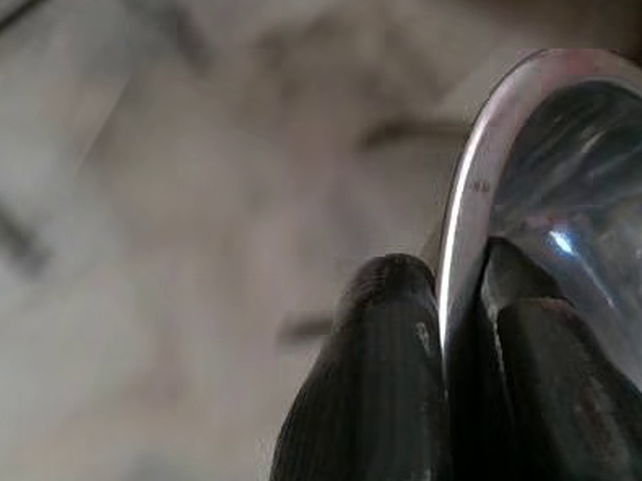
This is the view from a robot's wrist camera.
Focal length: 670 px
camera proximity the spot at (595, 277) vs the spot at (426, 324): the spot at (426, 324)
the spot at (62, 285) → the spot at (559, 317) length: 34.5 in
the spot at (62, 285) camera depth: 34.3 in
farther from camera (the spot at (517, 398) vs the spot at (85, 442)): the spot at (85, 442)
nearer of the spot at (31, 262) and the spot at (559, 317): the spot at (559, 317)
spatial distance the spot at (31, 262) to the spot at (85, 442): 9.6 in
